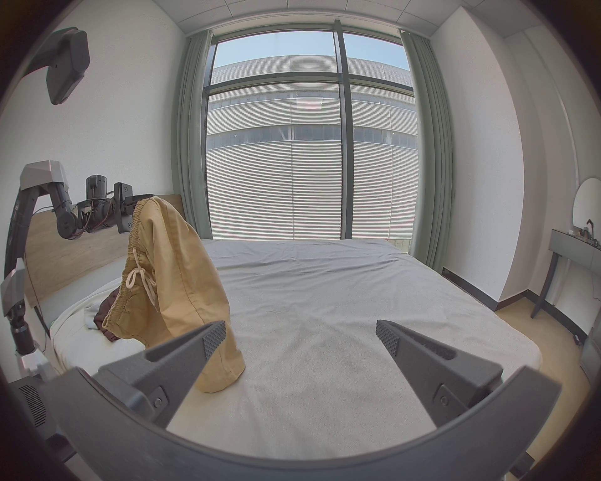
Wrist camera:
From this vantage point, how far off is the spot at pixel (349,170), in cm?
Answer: About 135 centimetres.
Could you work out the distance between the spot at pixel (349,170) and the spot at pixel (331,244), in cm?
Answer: About 68 centimetres.
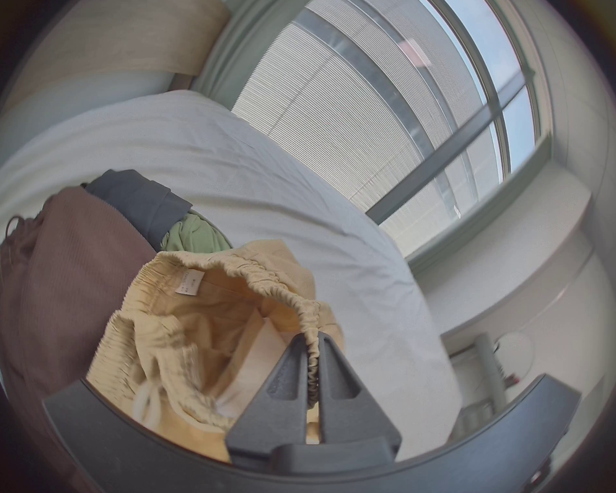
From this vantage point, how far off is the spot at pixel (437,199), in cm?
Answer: About 128 centimetres.
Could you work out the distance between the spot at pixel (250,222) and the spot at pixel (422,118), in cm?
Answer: About 143 centimetres.
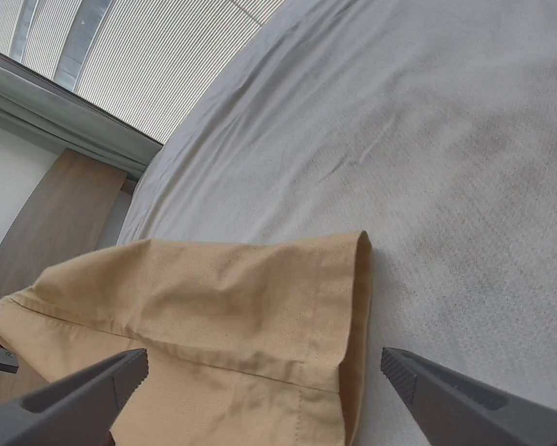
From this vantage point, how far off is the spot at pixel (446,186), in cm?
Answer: About 12 centimetres.
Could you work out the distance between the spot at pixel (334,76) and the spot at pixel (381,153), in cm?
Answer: About 14 centimetres.
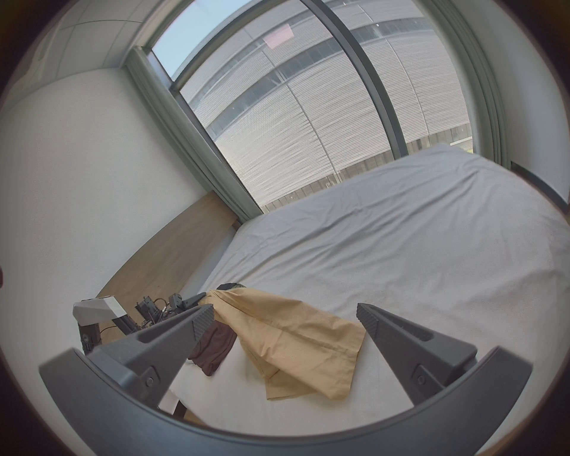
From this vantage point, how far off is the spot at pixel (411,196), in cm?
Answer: About 57 centimetres.
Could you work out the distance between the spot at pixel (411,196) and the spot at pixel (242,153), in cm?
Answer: About 136 centimetres.
